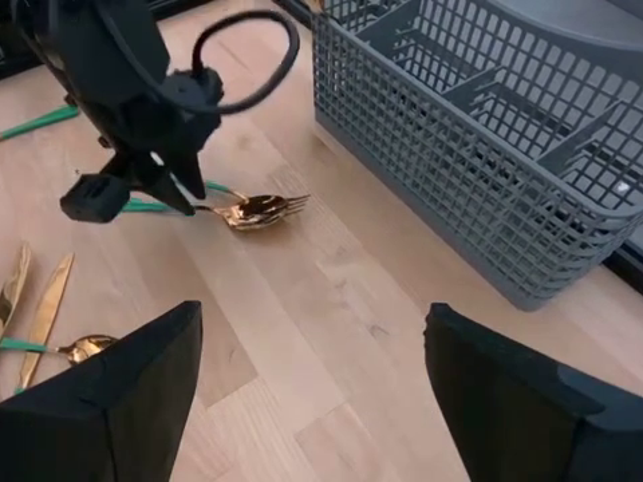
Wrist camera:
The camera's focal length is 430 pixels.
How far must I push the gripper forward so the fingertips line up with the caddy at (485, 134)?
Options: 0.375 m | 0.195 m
0.195 m
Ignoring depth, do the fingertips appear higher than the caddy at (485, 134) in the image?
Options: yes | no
no
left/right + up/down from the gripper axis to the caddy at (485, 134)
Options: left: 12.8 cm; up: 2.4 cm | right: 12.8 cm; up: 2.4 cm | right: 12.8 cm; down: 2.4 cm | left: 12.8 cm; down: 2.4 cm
right: 12.8 cm; up: 2.4 cm
